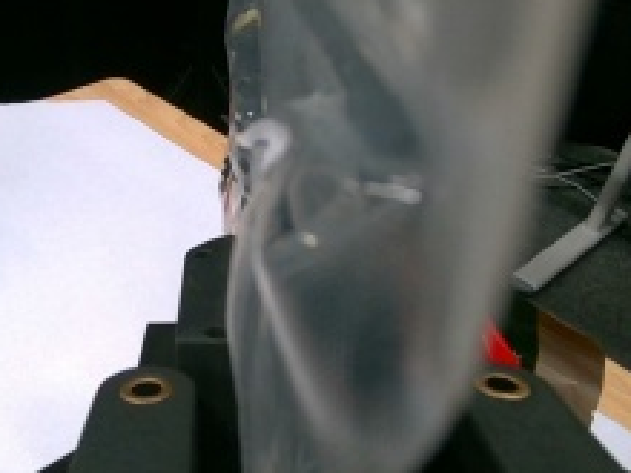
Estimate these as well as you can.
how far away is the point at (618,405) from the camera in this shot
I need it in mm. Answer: The point at (618,405) sits about 473 millimeters away.
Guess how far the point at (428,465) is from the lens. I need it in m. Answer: 0.078 meters, roughly.
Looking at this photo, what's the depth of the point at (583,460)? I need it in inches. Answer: 2.6 inches from the camera.
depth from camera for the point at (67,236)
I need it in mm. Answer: The camera is 519 millimeters from the point at (67,236).
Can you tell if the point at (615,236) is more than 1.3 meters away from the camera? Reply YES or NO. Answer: YES
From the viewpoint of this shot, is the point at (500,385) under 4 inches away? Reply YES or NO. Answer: YES
